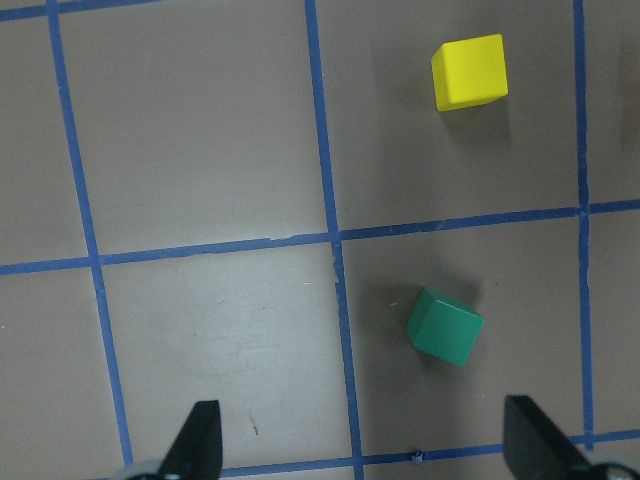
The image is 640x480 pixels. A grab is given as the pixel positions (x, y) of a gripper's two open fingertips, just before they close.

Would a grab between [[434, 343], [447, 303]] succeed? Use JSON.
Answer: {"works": false, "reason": "too_narrow"}

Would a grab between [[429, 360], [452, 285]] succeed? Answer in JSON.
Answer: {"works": true}

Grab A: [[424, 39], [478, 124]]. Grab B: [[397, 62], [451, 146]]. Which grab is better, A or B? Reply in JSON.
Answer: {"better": "A", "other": "slips"}

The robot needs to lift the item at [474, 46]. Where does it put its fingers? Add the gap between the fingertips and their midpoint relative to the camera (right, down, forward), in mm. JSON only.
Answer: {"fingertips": [[461, 32], [467, 121]], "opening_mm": 77, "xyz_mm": [126, -146, 412]}

